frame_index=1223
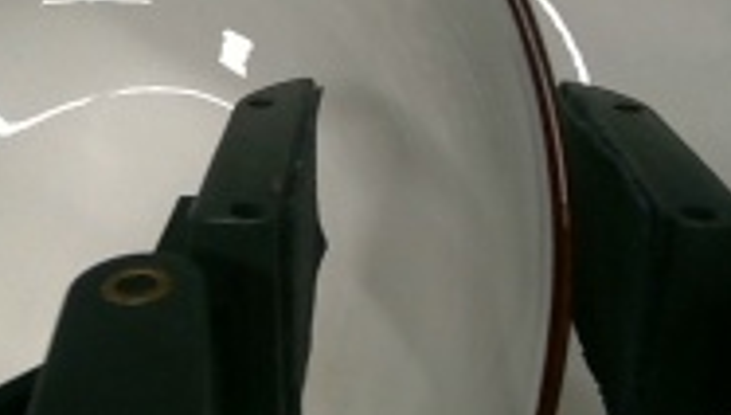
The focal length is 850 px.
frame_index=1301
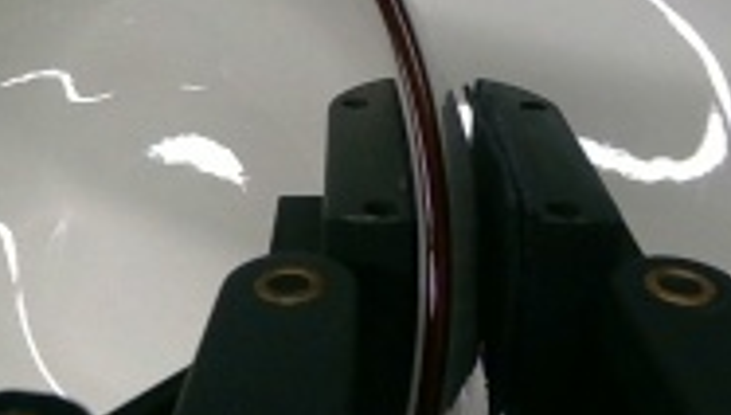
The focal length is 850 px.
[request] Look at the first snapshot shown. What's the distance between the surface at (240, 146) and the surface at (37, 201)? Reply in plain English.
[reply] Straight-line distance, the surface at (240, 146) to the surface at (37, 201): 0.075 m.
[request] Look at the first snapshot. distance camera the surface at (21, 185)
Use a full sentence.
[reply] In camera coordinates, the surface at (21, 185) has a depth of 0.148 m.
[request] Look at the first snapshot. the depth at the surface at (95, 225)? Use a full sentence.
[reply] Looking through the camera, the surface at (95, 225) is about 0.146 m away.
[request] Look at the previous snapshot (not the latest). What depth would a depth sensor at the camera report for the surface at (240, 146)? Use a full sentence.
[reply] The depth of the surface at (240, 146) is 0.087 m.
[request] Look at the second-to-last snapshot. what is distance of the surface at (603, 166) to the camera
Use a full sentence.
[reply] Seen from the camera, the surface at (603, 166) lies at a depth of 0.086 m.
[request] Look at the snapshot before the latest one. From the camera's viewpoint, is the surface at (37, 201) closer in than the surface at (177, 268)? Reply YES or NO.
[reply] NO
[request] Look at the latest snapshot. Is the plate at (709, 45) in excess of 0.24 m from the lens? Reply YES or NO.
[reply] NO
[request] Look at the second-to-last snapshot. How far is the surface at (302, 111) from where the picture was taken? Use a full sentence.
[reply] Along the camera's viewing axis, the surface at (302, 111) is 0.096 m out.
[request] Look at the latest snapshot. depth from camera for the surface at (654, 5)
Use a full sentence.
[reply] Looking through the camera, the surface at (654, 5) is about 0.188 m away.
